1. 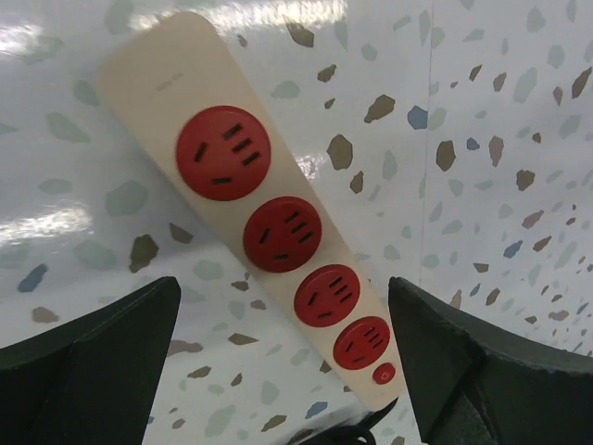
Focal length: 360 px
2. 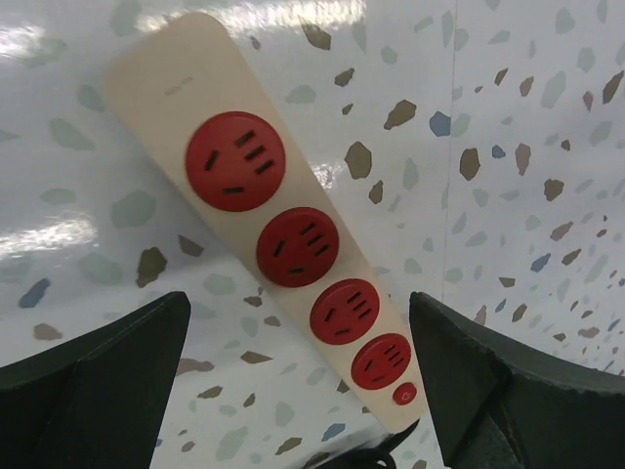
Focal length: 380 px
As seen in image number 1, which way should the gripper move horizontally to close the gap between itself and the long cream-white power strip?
Left.
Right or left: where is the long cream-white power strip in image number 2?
Left.
